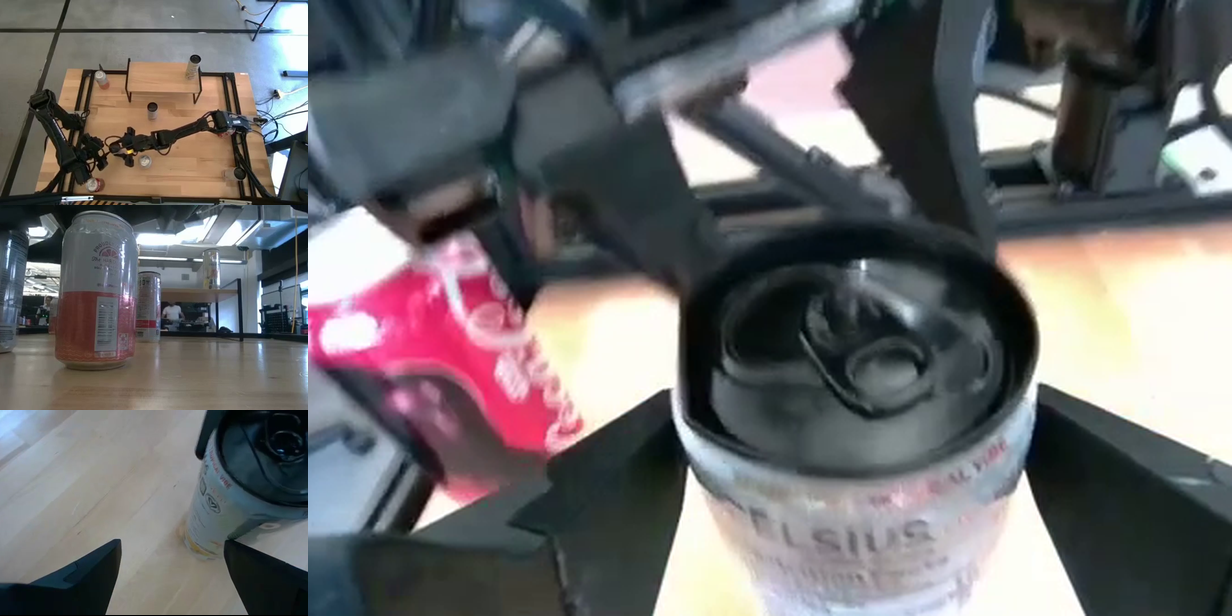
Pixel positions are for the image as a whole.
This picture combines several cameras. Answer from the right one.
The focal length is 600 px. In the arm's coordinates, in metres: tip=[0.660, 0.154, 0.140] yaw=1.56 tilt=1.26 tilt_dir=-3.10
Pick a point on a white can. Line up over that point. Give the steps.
White can: pixel (850, 451)
Where the gripper would land: (852, 425)
Gap right in the picture ≈ 0.000 m
Gap up in the picture ≈ -0.019 m
Picture right, in the arm's axes = (cos(yaw), sin(yaw)) = (cos(1.56), sin(1.56)) = (0.011, 1.000)
Picture up, in the arm's axes = (-sin(yaw), cos(yaw)) = (-1.000, 0.011)
Move = gap right * picture right + gap up * picture up = 0.000 * (0.011, 1.000) + (-0.019) * (-1.000, 0.011) = (0.019, 0.000) m
Goal = tip + move = (0.660, 0.154) + (0.019, 0.000) = (0.679, 0.154) m
Distance to move = sqrt(0.019^2 + 0.000^2) = 0.019 m
Lined up already (within 0.02 m)? 0.019 < 0.02, so yes
